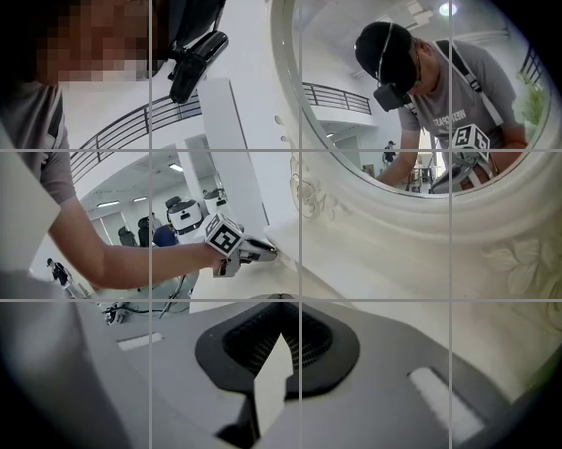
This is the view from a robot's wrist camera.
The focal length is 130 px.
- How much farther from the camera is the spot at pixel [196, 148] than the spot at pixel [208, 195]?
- 76.4 centimeters.
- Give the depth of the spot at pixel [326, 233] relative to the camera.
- 30.9 centimeters.
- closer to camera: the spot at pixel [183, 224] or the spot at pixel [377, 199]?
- The spot at pixel [377, 199].
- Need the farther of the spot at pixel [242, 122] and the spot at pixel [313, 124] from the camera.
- The spot at pixel [242, 122].
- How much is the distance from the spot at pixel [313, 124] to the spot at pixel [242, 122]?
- 84.5 centimeters.
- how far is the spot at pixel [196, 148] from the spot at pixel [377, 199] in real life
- 422.7 centimeters.
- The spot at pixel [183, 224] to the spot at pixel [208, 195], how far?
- 66.9 centimeters.
